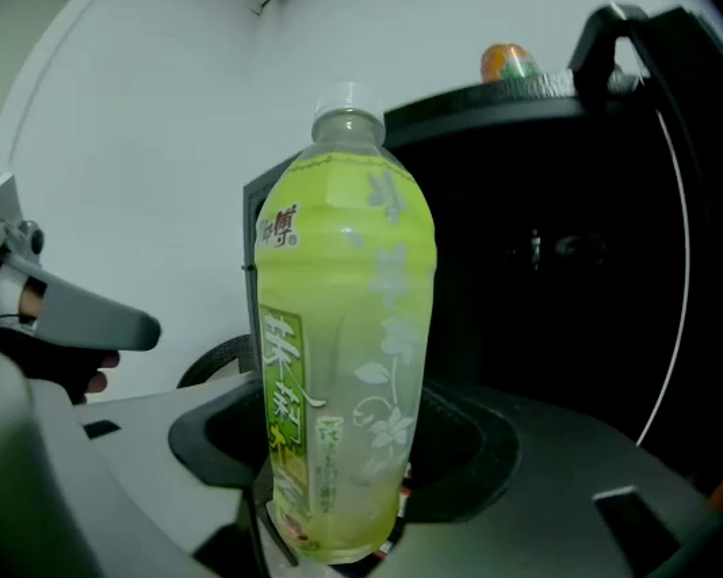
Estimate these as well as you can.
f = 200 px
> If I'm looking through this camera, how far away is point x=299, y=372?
63 millimeters
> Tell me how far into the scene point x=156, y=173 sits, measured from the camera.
487 millimeters
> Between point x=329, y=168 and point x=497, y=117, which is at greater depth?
point x=497, y=117
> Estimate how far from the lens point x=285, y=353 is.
65 millimeters
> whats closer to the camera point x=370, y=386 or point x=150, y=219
point x=370, y=386
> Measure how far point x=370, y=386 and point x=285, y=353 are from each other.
30 millimeters
